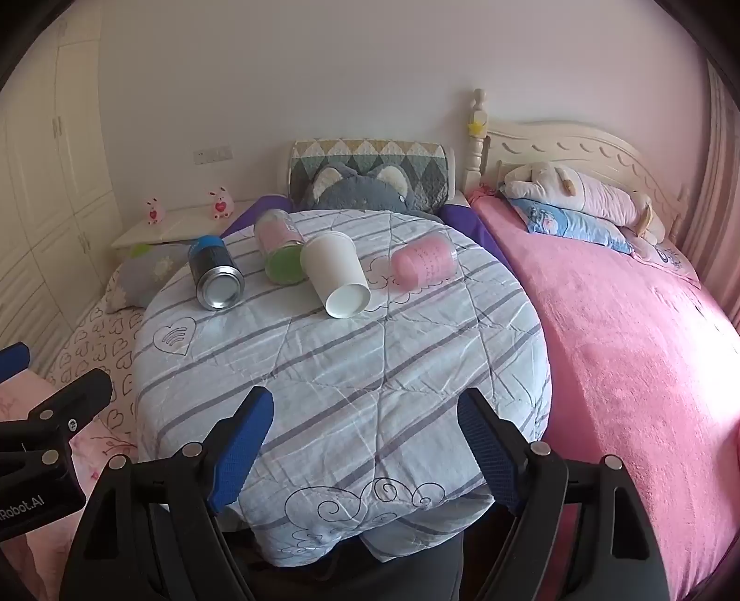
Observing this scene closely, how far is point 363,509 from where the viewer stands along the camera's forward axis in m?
0.173

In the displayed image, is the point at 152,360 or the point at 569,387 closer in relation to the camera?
the point at 152,360

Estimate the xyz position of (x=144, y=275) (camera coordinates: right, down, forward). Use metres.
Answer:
(-0.967, -0.125, 0.957)

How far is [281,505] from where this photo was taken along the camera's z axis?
169 mm

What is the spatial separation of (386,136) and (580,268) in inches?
38.55

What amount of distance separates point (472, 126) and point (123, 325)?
5.682 feet

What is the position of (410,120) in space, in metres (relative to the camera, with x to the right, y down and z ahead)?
(0.185, -0.821, 1.117)

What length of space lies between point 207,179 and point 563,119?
1.900m

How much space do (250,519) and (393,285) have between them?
0.315 metres

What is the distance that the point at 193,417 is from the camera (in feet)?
0.693

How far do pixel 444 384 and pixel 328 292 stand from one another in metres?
0.150

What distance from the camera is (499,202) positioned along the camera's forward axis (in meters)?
1.151

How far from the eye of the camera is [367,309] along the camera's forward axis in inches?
13.36

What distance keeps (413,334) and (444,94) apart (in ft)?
4.057

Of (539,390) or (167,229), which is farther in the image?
(167,229)

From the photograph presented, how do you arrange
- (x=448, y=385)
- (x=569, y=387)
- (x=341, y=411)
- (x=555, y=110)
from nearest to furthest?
(x=341, y=411) → (x=448, y=385) → (x=569, y=387) → (x=555, y=110)

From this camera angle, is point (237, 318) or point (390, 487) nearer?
point (390, 487)

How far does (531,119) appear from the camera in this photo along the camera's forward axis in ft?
3.328

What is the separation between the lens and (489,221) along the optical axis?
39.10 inches

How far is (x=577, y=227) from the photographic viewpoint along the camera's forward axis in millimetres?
944

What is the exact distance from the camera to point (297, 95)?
106.1 cm

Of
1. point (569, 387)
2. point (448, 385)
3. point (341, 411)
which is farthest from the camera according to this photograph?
point (569, 387)

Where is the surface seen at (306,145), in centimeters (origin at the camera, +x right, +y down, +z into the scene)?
(-27.3, -68.9, 111.4)
